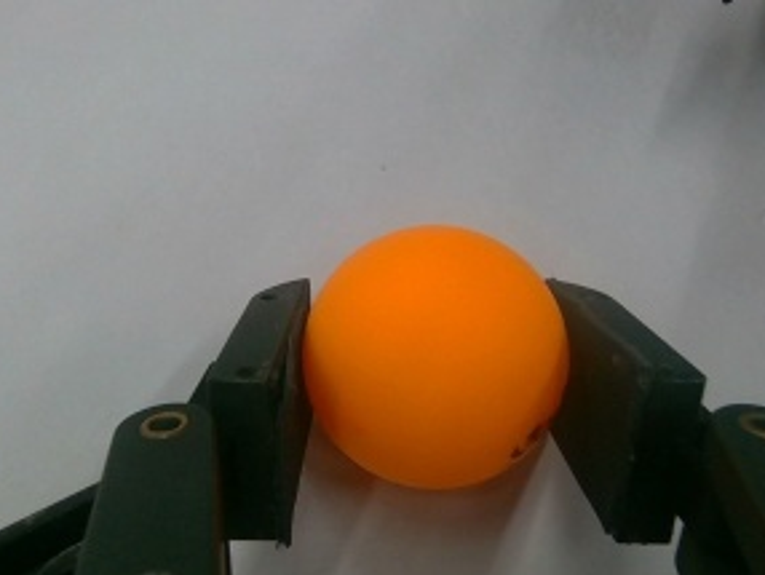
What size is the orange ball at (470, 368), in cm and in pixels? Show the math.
True size ≈ 3.4 cm
Edge pixels: (310, 315), (558, 398)
Size in pixels = sqrt((558 - 310)^2 + (398 - 315)^2) = 262 px
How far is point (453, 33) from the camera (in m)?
0.16
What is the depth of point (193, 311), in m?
0.12
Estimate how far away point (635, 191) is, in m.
0.14
